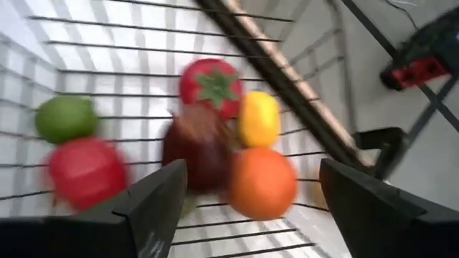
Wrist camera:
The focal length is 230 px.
In a swap of the small green fruit at (66, 117) and the yellow fruit at (260, 112), is the small green fruit at (66, 117)'s trip across the image toward the right or left?
right

If the two objects switched spots, which would shift right in the camera's view, the small green fruit at (66, 117) or the orange at (263, 187)?
the small green fruit

